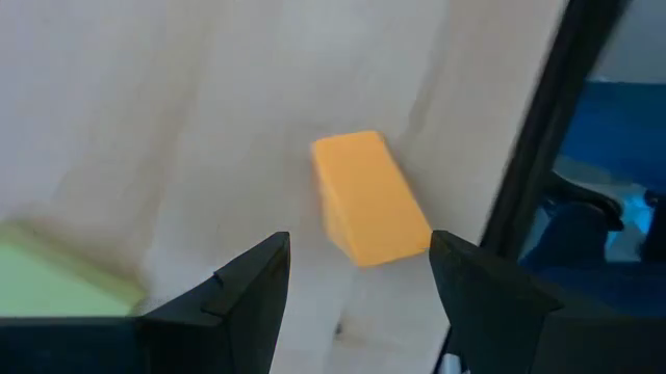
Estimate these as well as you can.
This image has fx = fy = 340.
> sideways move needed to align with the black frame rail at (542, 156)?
right: 8.5 cm
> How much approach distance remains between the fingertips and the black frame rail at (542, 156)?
5.4 cm
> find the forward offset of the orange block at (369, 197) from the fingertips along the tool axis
1.8 cm
